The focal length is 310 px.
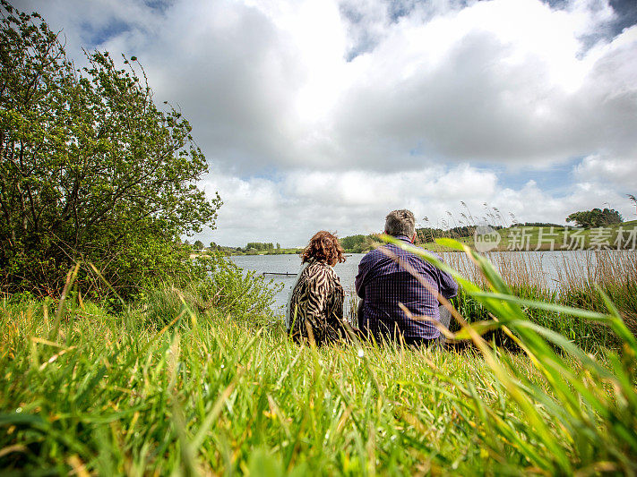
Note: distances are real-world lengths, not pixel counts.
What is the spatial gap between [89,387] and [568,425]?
961 millimetres

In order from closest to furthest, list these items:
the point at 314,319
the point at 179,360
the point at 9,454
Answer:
the point at 9,454, the point at 179,360, the point at 314,319

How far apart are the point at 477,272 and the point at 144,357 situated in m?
6.84

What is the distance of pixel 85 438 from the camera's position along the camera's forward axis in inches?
23.5

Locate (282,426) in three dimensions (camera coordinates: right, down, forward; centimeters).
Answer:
(-8, 41, 67)

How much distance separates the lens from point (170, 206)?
710cm

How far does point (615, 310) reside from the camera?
59 cm

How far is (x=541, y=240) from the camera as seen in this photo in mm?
8560

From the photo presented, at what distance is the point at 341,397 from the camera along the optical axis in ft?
3.04

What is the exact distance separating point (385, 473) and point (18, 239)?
818 cm

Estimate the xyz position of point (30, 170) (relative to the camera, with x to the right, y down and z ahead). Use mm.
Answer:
(-5448, -1286, 5822)

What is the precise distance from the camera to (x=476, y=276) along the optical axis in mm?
6643

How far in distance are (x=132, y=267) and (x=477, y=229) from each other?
8350 mm

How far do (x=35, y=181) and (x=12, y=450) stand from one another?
6.83 m

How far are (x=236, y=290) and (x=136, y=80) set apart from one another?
5028mm

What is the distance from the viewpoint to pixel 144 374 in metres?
0.80

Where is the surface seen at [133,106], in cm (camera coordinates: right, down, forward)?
(-397, -285, 664)

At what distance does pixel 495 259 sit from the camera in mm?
6748

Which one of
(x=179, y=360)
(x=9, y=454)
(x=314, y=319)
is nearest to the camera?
(x=9, y=454)

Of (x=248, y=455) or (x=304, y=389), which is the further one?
(x=304, y=389)

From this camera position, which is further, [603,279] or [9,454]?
[603,279]

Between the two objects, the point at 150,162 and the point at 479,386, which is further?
the point at 150,162

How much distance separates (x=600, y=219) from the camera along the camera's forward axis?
7831 millimetres
